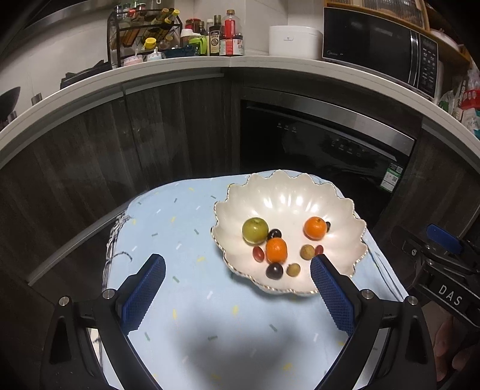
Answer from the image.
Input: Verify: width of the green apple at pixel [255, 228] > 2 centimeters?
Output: Yes
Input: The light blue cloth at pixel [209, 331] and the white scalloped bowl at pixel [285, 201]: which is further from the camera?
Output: The white scalloped bowl
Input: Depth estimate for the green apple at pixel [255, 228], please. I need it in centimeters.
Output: 32 centimeters
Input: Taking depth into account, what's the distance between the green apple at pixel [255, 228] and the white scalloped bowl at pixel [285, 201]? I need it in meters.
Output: 0.13 meters
